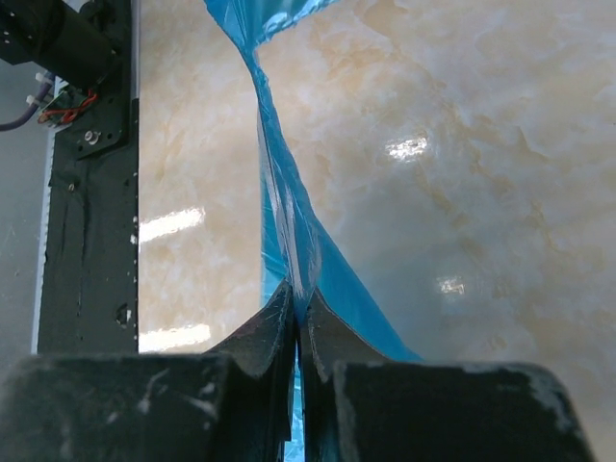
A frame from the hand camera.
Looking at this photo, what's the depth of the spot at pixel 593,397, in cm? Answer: about 18.6 cm
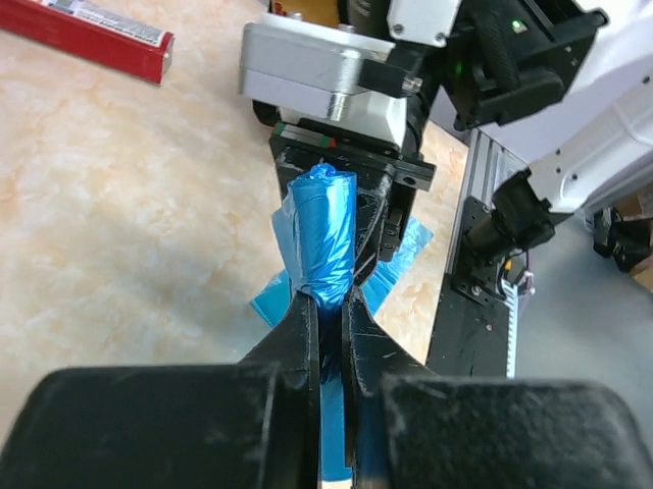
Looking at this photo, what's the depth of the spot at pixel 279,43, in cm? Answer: about 12.8 cm
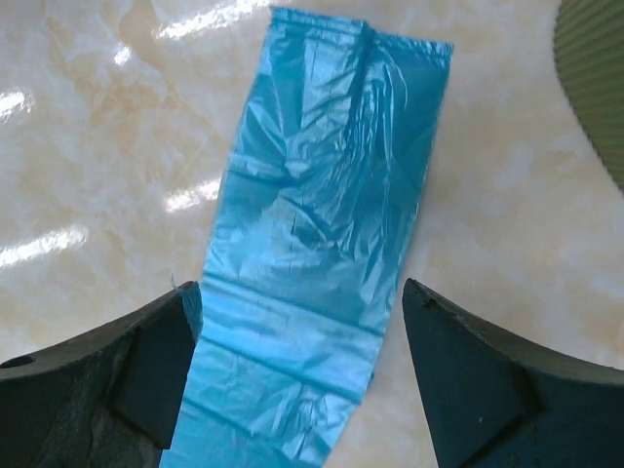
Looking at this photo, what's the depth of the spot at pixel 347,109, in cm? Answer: about 20.2 cm
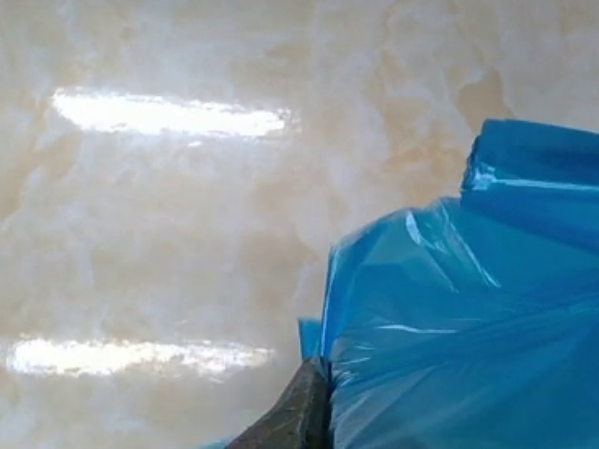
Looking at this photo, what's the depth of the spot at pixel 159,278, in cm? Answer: about 28.4 cm
